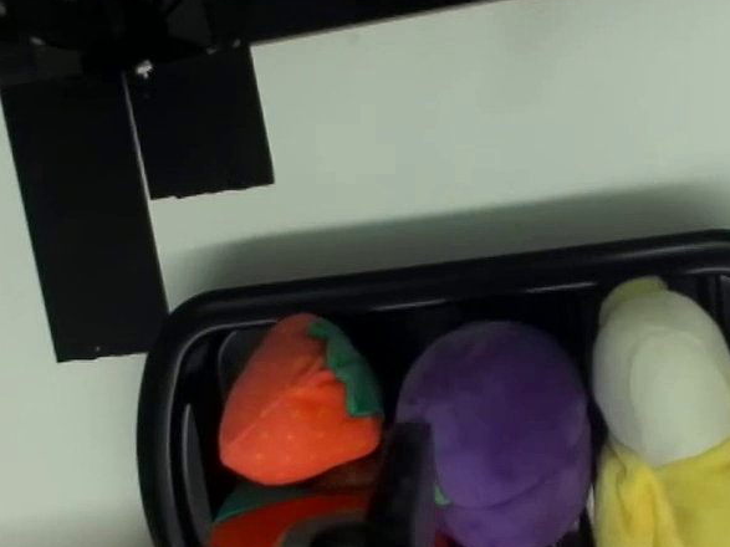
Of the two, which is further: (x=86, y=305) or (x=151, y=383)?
(x=86, y=305)

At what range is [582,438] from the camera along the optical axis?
0.292 metres

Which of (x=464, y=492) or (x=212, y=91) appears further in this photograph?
(x=212, y=91)

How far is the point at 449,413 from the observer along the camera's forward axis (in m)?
0.278

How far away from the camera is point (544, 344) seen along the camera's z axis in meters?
0.297

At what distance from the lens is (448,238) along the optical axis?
34.4 centimetres

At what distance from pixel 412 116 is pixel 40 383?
0.613ft

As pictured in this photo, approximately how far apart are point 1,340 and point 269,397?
145 mm

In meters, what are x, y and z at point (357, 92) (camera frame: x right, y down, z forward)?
(-0.002, -0.066, 0.345)

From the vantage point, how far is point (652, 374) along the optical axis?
0.266m

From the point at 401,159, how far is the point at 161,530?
0.166 m

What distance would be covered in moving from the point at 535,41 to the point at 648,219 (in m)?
0.076

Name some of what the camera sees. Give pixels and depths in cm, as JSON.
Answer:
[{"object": "red strawberry", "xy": [300, 402], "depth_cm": 30.1}, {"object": "purple plush", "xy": [501, 420], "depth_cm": 27.7}, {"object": "peeled banana", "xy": [708, 507], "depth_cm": 27.1}, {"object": "black tray", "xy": [470, 272], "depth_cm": 31.4}]

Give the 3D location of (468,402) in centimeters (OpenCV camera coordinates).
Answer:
(3.2, 4.0, 27.8)

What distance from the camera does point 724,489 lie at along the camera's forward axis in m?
0.270

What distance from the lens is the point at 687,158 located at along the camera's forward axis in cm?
32.0

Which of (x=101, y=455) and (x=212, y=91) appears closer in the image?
(x=212, y=91)

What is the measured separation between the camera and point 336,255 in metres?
0.355
